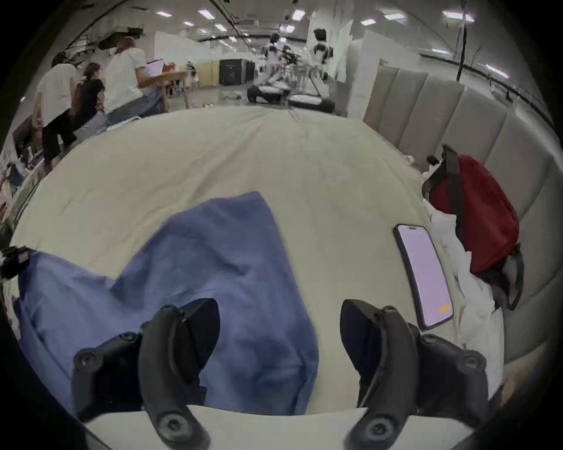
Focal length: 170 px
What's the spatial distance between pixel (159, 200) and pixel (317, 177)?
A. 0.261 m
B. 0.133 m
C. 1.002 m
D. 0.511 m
A
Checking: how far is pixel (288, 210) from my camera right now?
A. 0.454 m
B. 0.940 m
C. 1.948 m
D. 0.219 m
D
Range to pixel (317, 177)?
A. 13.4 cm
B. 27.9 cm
B
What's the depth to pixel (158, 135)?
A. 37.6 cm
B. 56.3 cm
A
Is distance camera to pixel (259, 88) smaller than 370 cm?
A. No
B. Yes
B
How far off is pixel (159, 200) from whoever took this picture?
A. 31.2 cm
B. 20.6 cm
B
